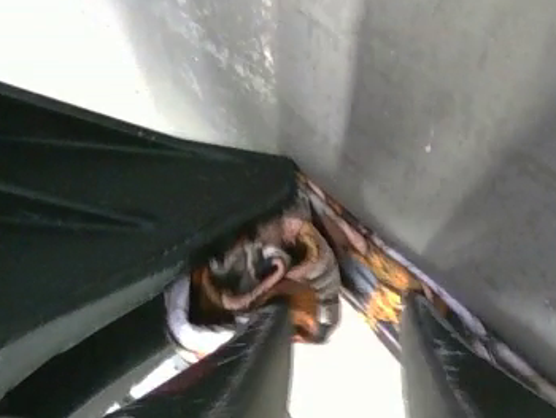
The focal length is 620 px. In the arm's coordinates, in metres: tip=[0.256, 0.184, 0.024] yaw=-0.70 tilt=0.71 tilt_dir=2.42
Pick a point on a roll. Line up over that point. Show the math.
Roll: pixel (261, 272)
Where the gripper would land: (382, 272)
Offset right in the image ≈ -0.021 m
Offset up in the image ≈ 0.003 m
Image right, in the arm's axes = (cos(yaw), sin(yaw)) = (cos(-0.70), sin(-0.70)) = (0.765, -0.644)
Image up, in the arm's axes = (-sin(yaw), cos(yaw)) = (0.644, 0.765)
Move = offset right * image right + offset up * image up = -0.021 * (0.765, -0.644) + 0.003 * (0.644, 0.765) = (-0.014, 0.016) m
Goal = tip + move = (0.256, 0.184) + (-0.014, 0.016) = (0.242, 0.200) m
Length of the move = sqrt((-0.014)^2 + 0.016^2) = 0.021 m
Lined up already (within 0.02 m)? 0.021 >= 0.02, so no
